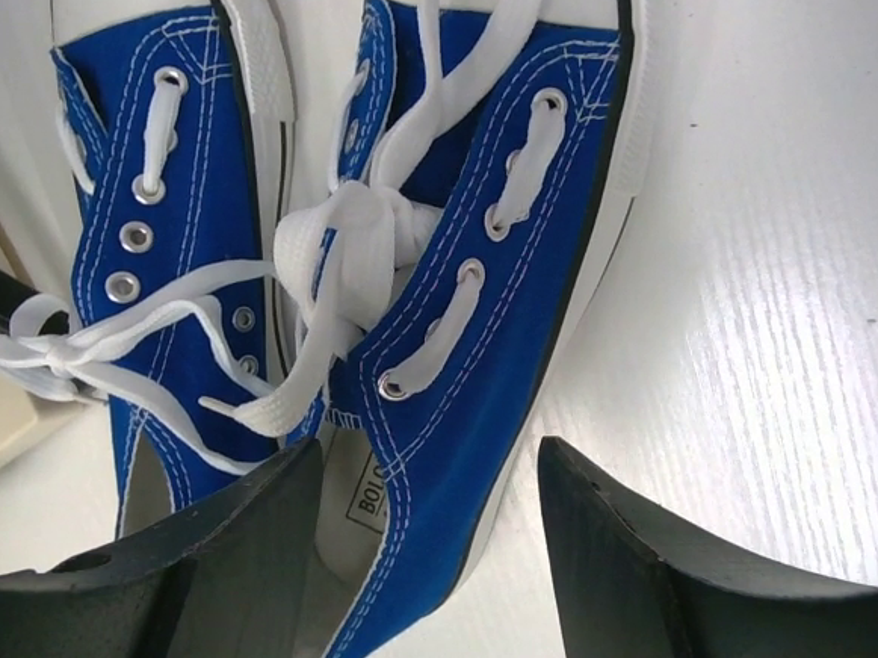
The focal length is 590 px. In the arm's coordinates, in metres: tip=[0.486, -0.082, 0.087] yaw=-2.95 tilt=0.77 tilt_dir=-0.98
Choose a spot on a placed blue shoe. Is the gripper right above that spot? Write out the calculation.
Placed blue shoe: pixel (442, 277)
Spot straight below the gripper: (445, 434)
Gap right in the image ≈ 0.002 m
Gap up in the image ≈ 0.042 m
Image right, in the arm's axes = (cos(yaw), sin(yaw)) = (cos(-2.95), sin(-2.95)) = (-0.982, -0.190)
Image up, in the arm's axes = (-sin(yaw), cos(yaw)) = (0.190, -0.982)
Move = gap right × image right + gap up × image up = 0.002 × (-0.982, -0.190) + 0.042 × (0.190, -0.982) = (0.006, -0.042) m
Target = tip + move = (0.486, -0.082) + (0.006, -0.042) = (0.492, -0.124) m
Distance to move = √(0.006² + (-0.042)²) = 0.042 m
Lined up (within 0.02 m)? 0.042 ≥ 0.02, so no
